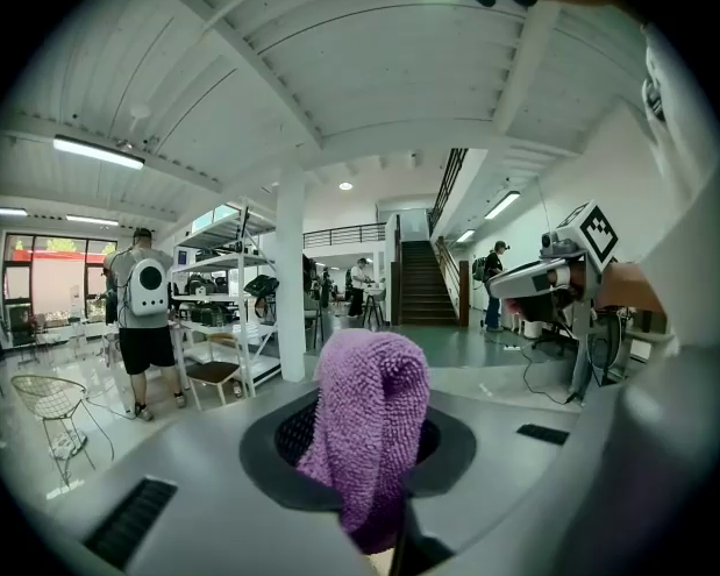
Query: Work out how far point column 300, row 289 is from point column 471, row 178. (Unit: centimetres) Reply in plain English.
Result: Somewhere around 292 cm.
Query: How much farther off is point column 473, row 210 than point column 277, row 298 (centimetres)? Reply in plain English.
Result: Point column 473, row 210 is 170 cm farther back.
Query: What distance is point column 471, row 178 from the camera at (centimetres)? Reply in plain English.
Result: 216 cm from the camera.
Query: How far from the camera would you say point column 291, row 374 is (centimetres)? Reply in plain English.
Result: Roughly 185 cm from the viewpoint.
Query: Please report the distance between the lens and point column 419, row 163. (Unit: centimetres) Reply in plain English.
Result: Close to 600 cm.
